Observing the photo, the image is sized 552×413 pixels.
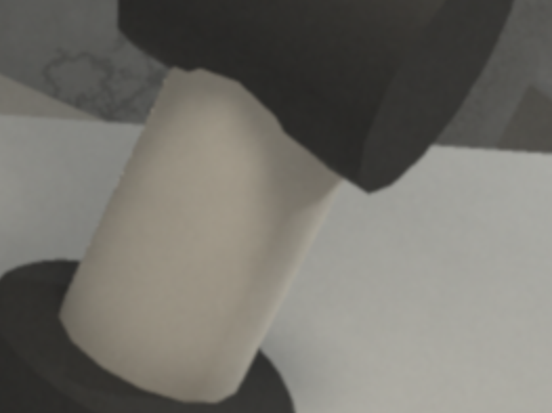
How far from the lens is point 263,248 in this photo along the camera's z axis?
746 mm

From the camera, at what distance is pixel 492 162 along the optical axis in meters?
1.334

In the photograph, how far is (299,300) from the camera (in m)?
0.996

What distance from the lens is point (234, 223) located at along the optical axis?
29.07 inches

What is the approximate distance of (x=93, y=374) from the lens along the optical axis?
75.5 cm

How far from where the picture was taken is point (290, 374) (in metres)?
0.918

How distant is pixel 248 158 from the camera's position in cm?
72.9
